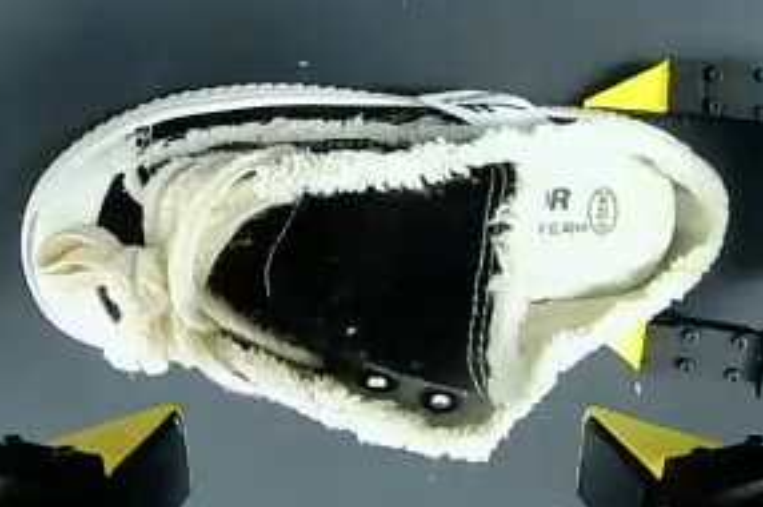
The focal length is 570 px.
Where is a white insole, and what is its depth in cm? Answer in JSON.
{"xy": [590, 217], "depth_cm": 19.8}
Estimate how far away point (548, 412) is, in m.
0.24
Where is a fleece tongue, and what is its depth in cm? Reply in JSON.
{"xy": [366, 278], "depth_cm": 13.5}
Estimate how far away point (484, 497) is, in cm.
24.6
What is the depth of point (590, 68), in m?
0.22
